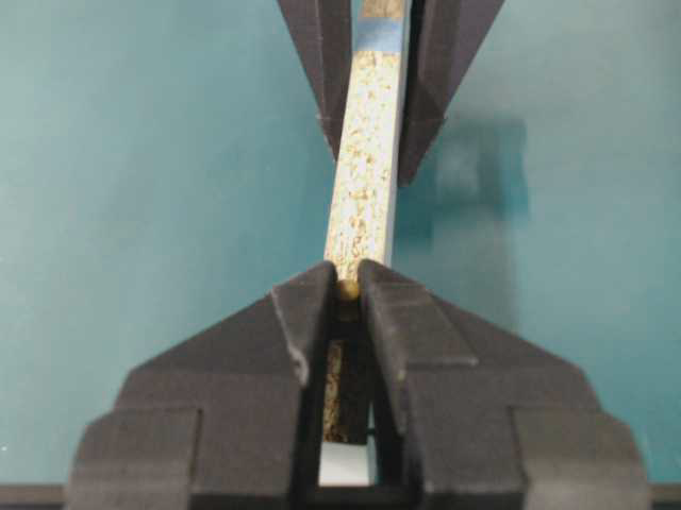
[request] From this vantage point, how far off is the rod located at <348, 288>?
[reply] 0.148m
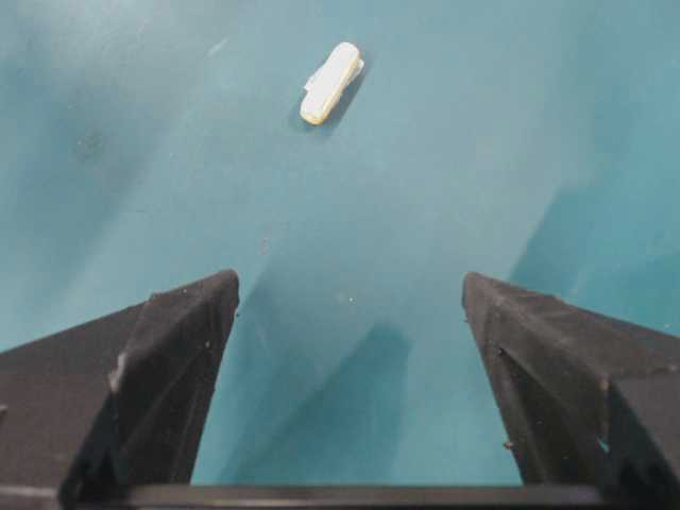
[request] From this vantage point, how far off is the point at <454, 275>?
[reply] 0.190m
